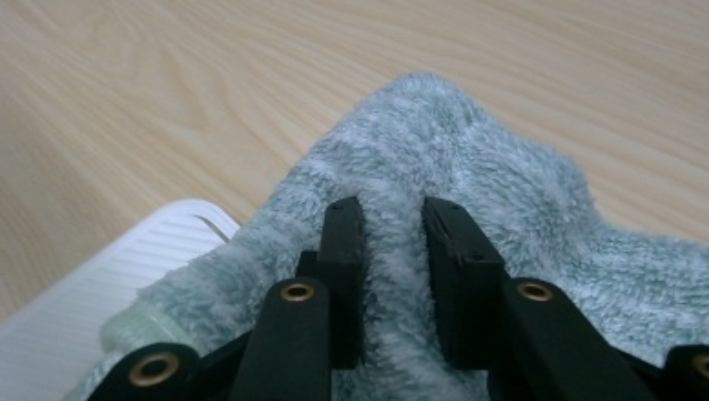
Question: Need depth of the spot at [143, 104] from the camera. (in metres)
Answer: 0.191 m

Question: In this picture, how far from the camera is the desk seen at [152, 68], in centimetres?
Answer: 20.7 cm

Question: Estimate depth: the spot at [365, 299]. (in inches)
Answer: 3.4 in

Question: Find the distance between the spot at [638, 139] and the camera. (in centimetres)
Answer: 17.4 cm

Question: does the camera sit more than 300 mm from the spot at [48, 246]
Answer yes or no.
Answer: no

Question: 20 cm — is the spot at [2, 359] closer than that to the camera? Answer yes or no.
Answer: yes

